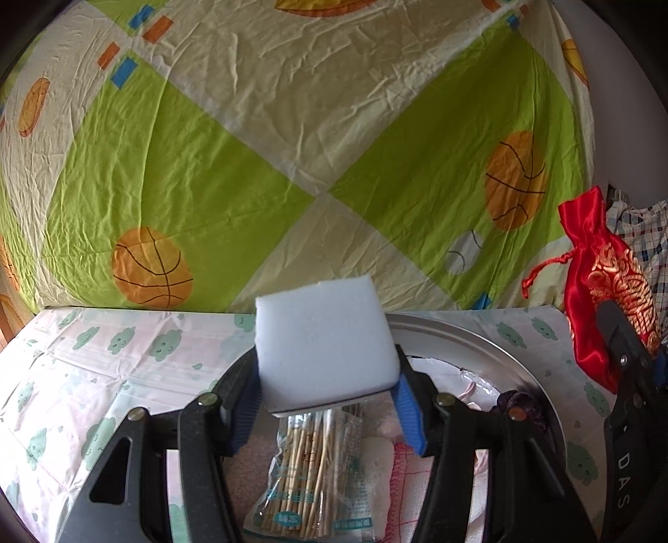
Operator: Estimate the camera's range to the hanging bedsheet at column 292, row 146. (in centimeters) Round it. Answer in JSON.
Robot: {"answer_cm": 25}
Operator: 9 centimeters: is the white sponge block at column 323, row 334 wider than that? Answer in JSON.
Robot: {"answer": false}
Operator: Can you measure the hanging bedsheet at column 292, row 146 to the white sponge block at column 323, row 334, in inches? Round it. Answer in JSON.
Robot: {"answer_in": 9}
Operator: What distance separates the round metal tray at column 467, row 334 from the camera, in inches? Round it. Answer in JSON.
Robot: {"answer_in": 9}
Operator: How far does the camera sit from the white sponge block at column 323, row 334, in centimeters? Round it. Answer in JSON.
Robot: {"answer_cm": 11}
